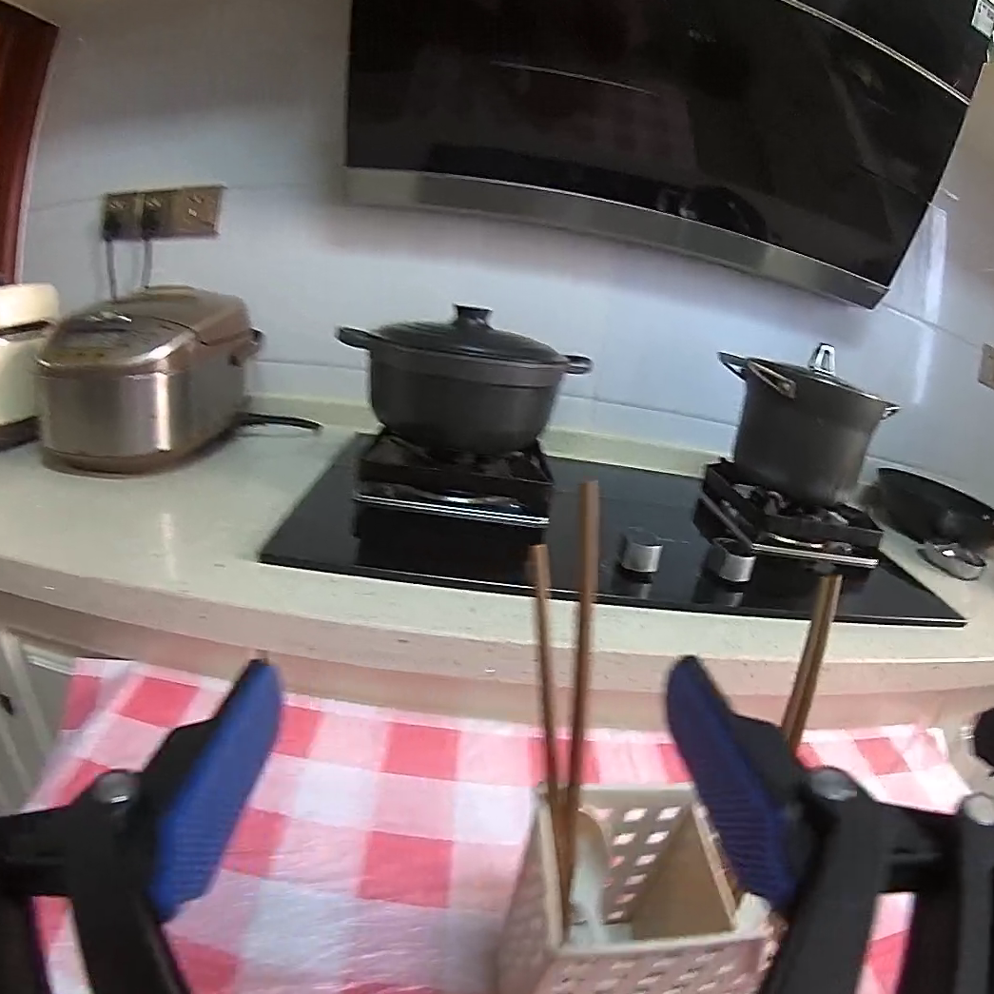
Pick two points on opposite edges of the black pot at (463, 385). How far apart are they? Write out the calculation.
Real span ~ 24.8 cm
Edges: (350, 328), (546, 424)
Span in the image = sqrt((546 - 350)**2 + (424 - 328)**2) = 218 px
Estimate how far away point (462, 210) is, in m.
0.790
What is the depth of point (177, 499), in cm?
58.7
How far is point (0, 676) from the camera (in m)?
0.489
